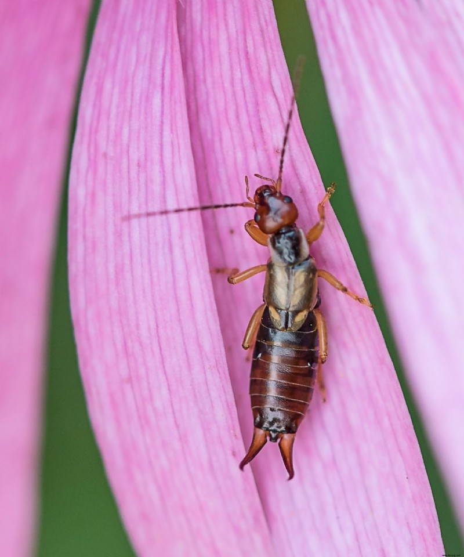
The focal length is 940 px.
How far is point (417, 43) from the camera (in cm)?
3.9
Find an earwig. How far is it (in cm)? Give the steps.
Location: (281, 312)
Edge pixels: (290, 477), (293, 97)
Size in pixels = sqrt((293 - 290)^2 + (477 - 97)^2) = 380 px
Real size ≈ 1.8 cm
Distance = focal length * real size / size in pixels = 940 * 1.8 / 380 = 4.5 cm
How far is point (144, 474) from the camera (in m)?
0.042
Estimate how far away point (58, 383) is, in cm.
5.0
